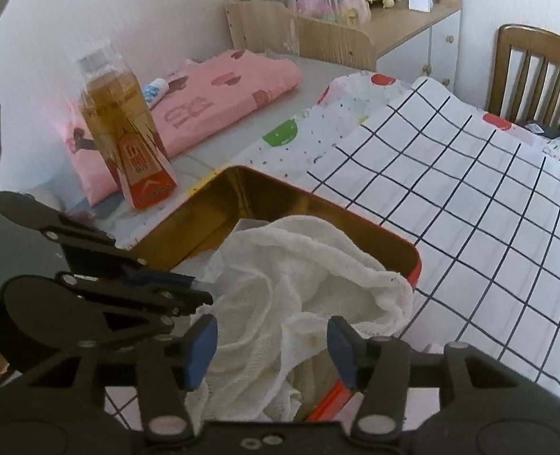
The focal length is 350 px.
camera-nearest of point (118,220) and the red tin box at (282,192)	the red tin box at (282,192)
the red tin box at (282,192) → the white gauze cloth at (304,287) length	0.111 metres
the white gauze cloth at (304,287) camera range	0.197 metres
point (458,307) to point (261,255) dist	0.169 metres
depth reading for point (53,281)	0.132 metres
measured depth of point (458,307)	0.252 metres
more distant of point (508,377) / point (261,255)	point (261,255)
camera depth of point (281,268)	0.197 metres
